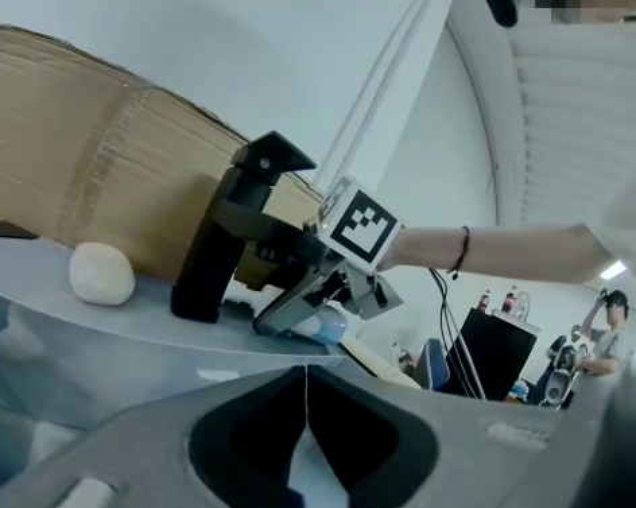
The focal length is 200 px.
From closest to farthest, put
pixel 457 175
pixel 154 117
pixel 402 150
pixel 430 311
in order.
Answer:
pixel 154 117 < pixel 402 150 < pixel 457 175 < pixel 430 311

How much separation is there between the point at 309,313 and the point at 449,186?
1325 millimetres

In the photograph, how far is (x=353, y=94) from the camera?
1.112ft

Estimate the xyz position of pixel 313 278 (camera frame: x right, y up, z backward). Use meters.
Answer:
(-0.005, -0.024, -0.200)

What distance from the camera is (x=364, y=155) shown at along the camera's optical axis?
14.05 inches

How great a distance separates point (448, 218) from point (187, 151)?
4.750 ft

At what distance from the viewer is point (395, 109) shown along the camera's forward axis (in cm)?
37.3

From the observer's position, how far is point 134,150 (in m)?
0.157

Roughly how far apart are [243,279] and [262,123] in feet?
0.746

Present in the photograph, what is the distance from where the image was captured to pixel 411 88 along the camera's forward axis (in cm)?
38.7

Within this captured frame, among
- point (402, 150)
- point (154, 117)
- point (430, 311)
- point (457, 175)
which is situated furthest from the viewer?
point (430, 311)

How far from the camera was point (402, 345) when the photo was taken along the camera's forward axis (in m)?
1.417

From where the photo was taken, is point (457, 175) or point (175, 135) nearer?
point (175, 135)

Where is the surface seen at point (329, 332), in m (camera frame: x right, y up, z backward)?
(0.015, -0.101, -0.251)

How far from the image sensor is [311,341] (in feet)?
0.857

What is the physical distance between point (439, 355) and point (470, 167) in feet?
4.432

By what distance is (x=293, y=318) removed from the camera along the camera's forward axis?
0.205 meters

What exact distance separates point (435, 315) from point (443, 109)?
5.388ft

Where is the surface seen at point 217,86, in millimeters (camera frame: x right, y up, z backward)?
(-130, 225, -213)

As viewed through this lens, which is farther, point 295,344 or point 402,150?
point 402,150

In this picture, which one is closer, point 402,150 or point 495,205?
point 402,150

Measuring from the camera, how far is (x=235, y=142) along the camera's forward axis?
8.68 inches
